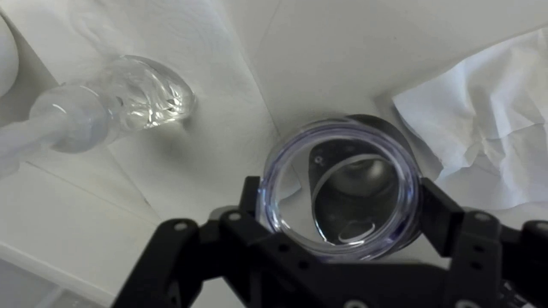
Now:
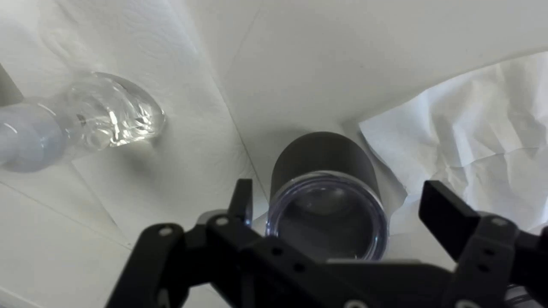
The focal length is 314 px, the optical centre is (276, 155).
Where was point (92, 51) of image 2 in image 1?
[122, 33]
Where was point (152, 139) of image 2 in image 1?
[182, 120]
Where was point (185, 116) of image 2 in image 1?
[215, 96]
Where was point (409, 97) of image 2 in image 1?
[444, 68]
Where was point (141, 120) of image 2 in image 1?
[172, 102]
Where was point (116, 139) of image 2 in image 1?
[149, 121]
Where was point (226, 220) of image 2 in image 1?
on the gripper
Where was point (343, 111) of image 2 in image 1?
[375, 85]
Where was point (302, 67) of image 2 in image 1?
[333, 42]
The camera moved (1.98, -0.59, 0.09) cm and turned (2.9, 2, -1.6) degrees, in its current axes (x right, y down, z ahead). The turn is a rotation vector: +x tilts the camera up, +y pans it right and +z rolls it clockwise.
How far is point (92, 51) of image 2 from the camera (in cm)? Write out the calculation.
In image 1: (122, 33)
Lens distortion: small
With the camera's turn undone = (122, 33) rotated by (-2.9, -2, 1.6) degrees = (114, 45)
Shift in x = 114 - 92 = 22 px
Pixels from centre = 114 - 276 = -162 px
Depth = (focal length × move right - pixels from centre × move ahead) / shift = (314 × 1.98 - (-162) × 0.09) / 22 = (621.72 - (-14.58)) / 22 = 636.3 / 22 = 28.9 cm
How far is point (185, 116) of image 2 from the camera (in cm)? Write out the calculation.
In image 1: (215, 96)
Lens distortion: small
With the camera's turn undone = (215, 96) rotated by (-2.9, -2, 1.6) degrees = (206, 110)
Shift in x = 206 - 185 = 21 px
Pixels from centre = 206 - 276 = -70 px
Depth = (focal length × move right - pixels from centre × move ahead) / shift = (314 × 1.98 - (-70) × 0.09) / 21 = (621.72 - (-6.3)) / 21 = 628.02 / 21 = 29.9 cm
